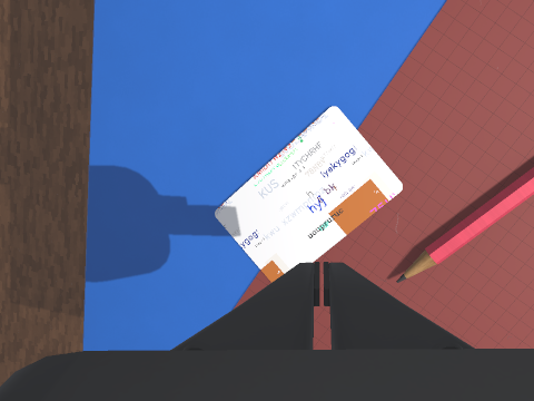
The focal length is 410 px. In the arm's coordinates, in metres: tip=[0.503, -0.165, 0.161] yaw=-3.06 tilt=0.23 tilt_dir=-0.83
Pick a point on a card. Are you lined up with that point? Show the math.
Card: pixel (308, 196)
Going straight down, the gripper lands at: (346, 213)
Offset right in the image ≈ -0.019 m
Offset up in the image ≈ 0.009 m
Image right, in the arm's axes = (cos(yaw), sin(yaw)) = (cos(-3.06), sin(-3.06)) = (-0.997, -0.082)
Image up, in the arm's axes = (-sin(yaw), cos(yaw)) = (0.082, -0.997)
Move = offset right · image right + offset up · image up = -0.019 · (-0.997, -0.082) + 0.009 · (0.082, -0.997) = (0.020, -0.007) m
Target = tip + move = (0.503, -0.165) + (0.020, -0.007) = (0.523, -0.172) m
Distance to move = √(0.020² + (-0.007)²) = 0.021 m
Lined up (within 0.02 m)? 0.021 ≥ 0.02, so no
